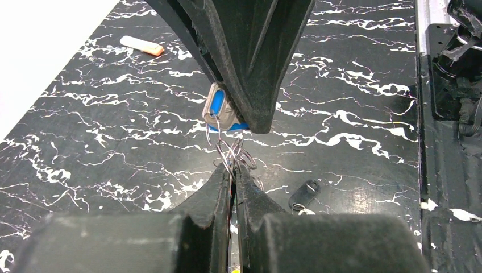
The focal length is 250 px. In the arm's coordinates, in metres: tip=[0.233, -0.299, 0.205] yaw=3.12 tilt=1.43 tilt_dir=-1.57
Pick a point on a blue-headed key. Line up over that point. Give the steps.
Blue-headed key: pixel (220, 107)
Where the gripper would land: (259, 230)
Offset right in the image ~ 0.001 m
Offset up in the image ~ 0.018 m
Image right, in the arm's axes = (cos(yaw), sin(yaw)) = (cos(3.12), sin(3.12)) = (-1.000, 0.022)
Image up, in the arm's axes = (-sin(yaw), cos(yaw)) = (-0.022, -1.000)
Move = offset right * image right + offset up * image up = 0.001 * (-1.000, 0.022) + 0.018 * (-0.022, -1.000) = (-0.001, -0.018) m
New position = tip + move = (0.233, -0.299) + (-0.001, -0.018) = (0.232, -0.317) m
Distance to move = sqrt((-0.001)**2 + (-0.018)**2) = 0.018 m
Lined up to begin with (within 0.02 m)? 0.018 < 0.02, so yes
